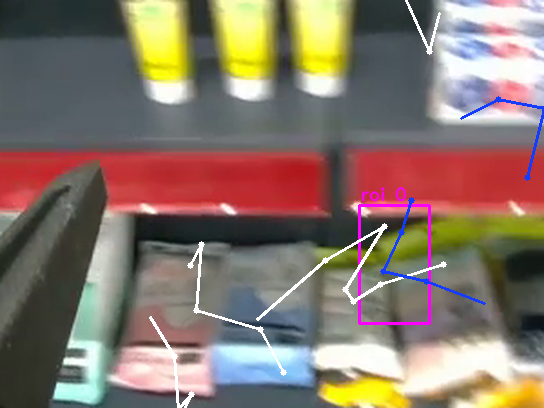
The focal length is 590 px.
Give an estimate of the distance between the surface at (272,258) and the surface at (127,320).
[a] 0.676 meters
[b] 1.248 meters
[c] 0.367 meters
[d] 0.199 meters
d
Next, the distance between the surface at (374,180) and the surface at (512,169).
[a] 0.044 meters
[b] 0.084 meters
b
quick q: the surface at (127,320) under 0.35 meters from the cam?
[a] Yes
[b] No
b
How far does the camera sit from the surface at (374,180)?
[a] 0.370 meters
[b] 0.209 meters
a
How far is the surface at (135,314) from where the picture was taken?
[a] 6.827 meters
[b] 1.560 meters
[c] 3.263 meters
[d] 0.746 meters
d
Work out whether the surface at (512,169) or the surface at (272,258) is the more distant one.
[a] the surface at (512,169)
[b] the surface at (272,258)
b
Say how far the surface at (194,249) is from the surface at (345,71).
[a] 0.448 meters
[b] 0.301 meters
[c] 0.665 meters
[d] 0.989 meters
a
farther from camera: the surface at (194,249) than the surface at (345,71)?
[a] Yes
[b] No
a
